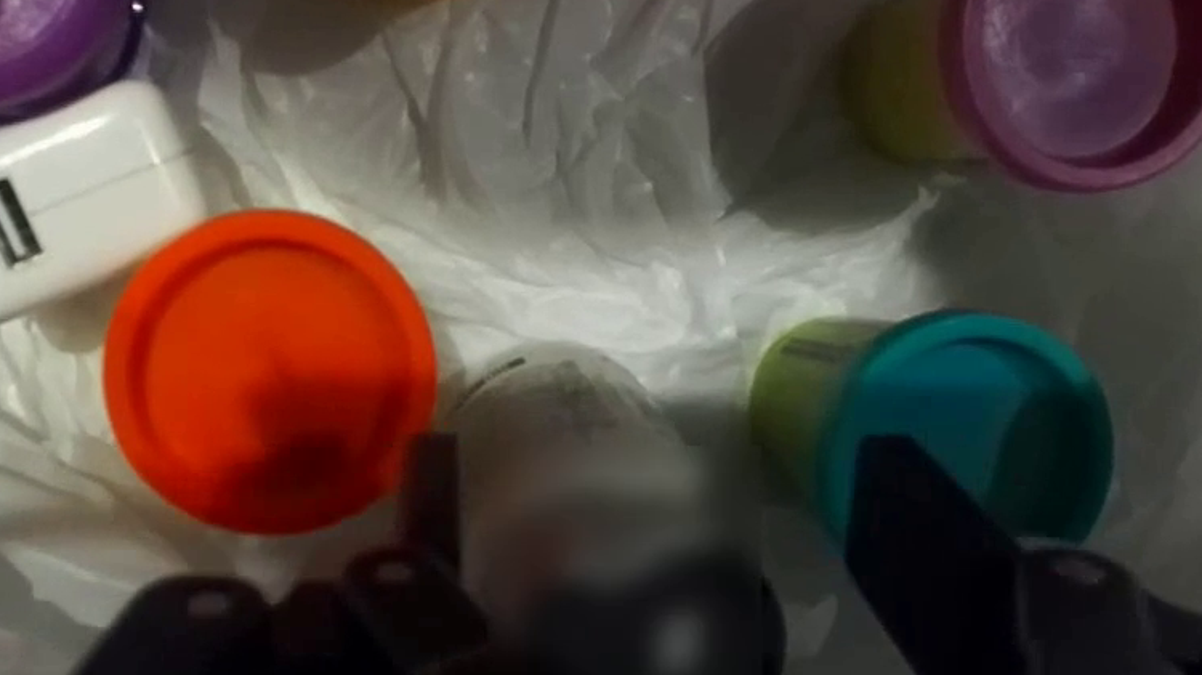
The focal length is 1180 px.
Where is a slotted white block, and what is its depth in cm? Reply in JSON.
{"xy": [69, 202], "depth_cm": 18.2}
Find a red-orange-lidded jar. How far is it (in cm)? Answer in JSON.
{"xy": [266, 371], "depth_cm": 18.5}
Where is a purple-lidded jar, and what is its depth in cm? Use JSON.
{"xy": [1092, 26], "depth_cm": 19.6}
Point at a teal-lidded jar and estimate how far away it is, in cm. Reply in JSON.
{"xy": [983, 380], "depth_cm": 20.0}
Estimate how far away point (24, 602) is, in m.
0.186
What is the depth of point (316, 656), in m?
0.116
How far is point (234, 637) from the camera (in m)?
0.110
